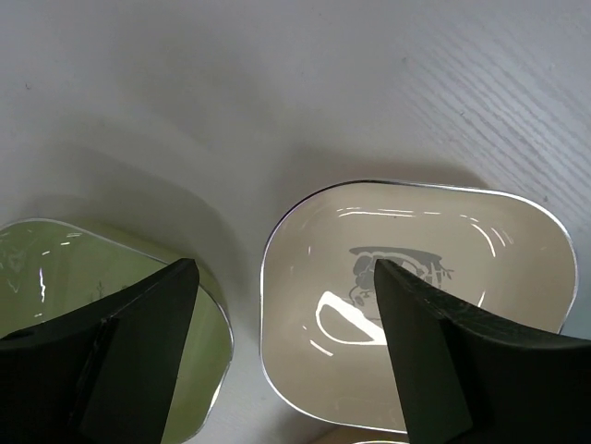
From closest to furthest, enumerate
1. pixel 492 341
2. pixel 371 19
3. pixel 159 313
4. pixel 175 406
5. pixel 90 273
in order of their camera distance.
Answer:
pixel 492 341 → pixel 159 313 → pixel 371 19 → pixel 90 273 → pixel 175 406

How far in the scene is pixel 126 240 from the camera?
207 mm

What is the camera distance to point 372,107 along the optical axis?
172 mm

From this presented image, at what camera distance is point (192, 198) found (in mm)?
200

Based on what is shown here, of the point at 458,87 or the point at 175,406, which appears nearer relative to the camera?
the point at 458,87

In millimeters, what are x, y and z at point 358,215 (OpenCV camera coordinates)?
(32, -7, 193)

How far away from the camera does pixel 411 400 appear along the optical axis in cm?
10.3

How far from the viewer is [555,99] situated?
16.2 cm

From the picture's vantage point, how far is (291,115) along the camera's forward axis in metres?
0.18

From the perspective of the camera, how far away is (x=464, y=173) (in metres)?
0.18

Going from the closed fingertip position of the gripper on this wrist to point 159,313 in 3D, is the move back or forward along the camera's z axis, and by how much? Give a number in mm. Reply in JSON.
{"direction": "back", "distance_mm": 40}

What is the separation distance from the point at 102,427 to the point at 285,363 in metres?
0.16

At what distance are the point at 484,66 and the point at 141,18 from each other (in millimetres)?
159

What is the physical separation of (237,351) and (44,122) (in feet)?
0.57

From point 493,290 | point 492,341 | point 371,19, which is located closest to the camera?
point 492,341

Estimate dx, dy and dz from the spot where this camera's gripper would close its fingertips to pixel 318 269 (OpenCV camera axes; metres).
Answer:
(0.017, 0.008, 0.059)

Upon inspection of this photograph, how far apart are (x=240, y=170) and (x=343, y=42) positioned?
0.08 meters

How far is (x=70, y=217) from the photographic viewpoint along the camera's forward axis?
214 mm

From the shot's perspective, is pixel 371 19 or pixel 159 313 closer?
pixel 159 313

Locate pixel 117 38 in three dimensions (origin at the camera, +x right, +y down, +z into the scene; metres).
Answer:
(-0.087, -0.091, 0.173)

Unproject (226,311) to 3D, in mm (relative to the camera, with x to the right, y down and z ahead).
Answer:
(-44, 52, 225)

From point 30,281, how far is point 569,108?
30.1 cm

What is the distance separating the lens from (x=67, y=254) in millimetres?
212

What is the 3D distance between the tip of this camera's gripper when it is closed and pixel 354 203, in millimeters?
62

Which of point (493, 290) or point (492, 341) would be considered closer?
point (492, 341)

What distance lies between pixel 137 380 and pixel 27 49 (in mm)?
181

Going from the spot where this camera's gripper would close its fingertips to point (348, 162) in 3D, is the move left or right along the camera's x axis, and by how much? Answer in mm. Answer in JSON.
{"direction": "right", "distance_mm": 31}
